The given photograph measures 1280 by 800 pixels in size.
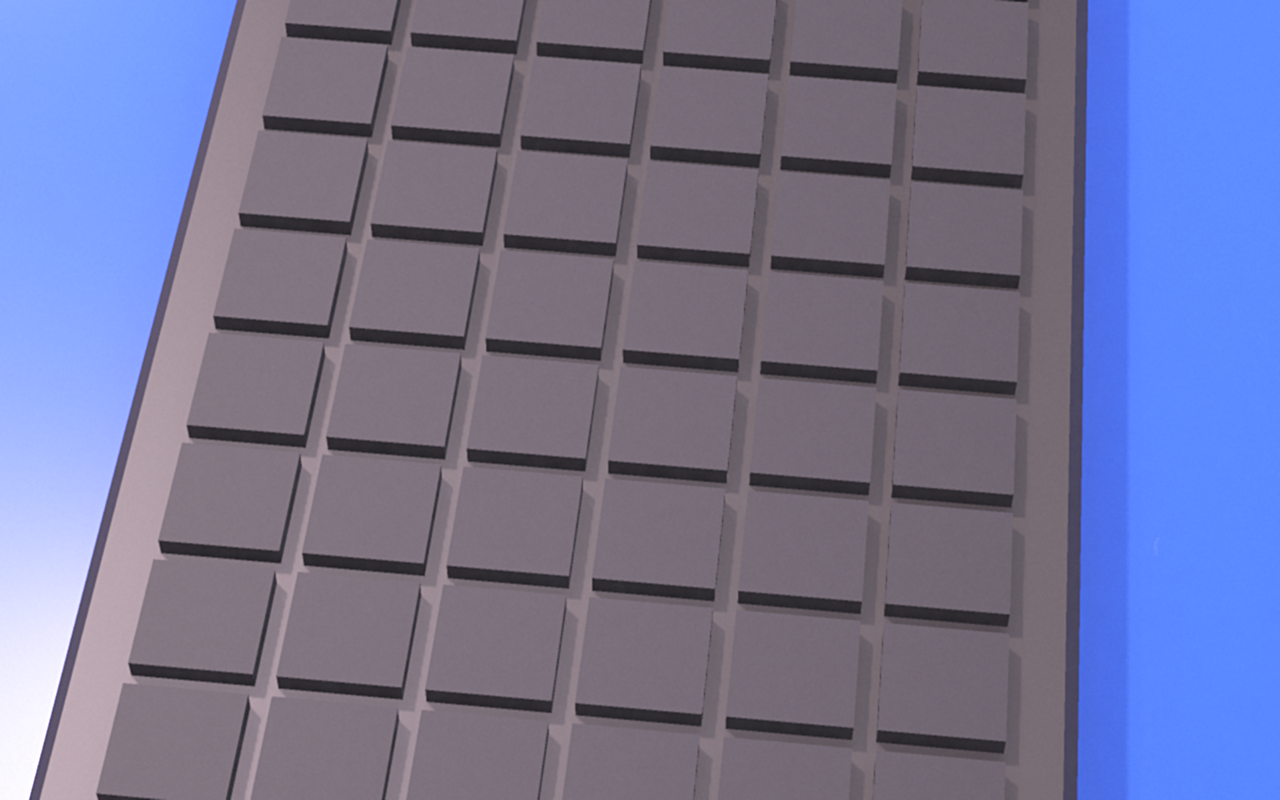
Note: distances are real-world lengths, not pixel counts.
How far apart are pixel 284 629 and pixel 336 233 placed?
0.221 ft

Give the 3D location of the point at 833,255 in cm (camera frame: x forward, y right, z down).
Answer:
(41.6, 2.7, -2.0)

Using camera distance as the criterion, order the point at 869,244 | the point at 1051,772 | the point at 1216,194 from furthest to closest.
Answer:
1. the point at 1216,194
2. the point at 869,244
3. the point at 1051,772

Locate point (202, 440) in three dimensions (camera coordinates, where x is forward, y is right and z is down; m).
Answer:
(0.399, -0.059, 0.005)

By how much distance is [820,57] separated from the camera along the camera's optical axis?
1.441ft

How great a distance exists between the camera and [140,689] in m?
0.372

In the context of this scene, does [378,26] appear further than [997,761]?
Yes

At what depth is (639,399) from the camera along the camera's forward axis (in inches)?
15.75

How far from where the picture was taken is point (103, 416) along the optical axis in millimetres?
419

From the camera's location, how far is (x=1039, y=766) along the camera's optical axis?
1.210 ft

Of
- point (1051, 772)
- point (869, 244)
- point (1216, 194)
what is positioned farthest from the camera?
point (1216, 194)

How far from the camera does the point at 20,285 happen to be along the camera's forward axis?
43.4 cm

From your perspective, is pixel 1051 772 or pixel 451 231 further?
pixel 451 231

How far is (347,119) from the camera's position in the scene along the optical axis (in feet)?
1.415

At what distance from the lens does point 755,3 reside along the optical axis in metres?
0.446

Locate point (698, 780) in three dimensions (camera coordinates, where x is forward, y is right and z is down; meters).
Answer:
(0.367, 0.007, 0.047)

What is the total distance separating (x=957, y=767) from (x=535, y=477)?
6.9cm

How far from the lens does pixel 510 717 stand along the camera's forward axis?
373 mm

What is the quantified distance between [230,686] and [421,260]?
7.2 cm

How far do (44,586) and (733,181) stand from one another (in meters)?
0.112

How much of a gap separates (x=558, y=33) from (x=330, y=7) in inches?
1.37

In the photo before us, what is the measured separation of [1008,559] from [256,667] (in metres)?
0.098

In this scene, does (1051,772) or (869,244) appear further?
(869,244)
